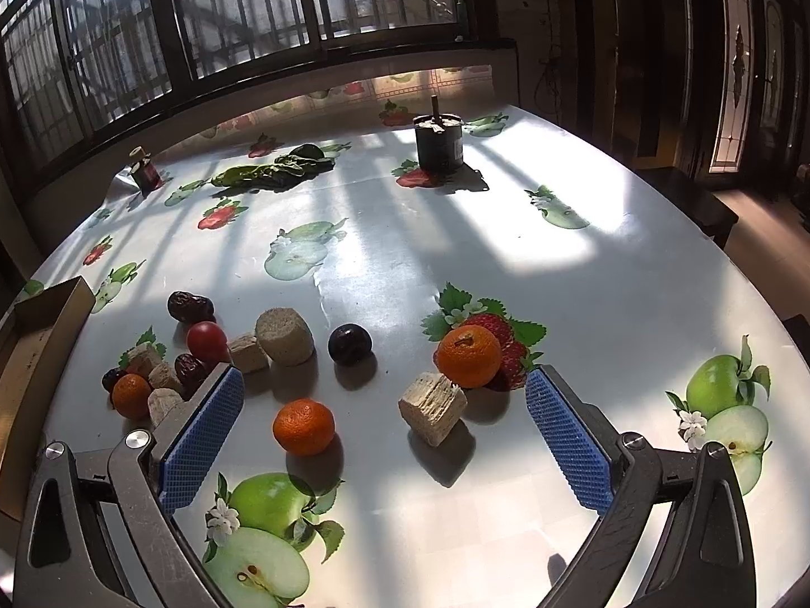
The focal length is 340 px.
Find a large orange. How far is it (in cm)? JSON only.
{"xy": [468, 353], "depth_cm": 16.8}
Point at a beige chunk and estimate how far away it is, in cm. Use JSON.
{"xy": [431, 407], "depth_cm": 14.7}
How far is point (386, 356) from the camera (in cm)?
20.9
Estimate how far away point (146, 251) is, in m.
0.379
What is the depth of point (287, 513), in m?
0.137
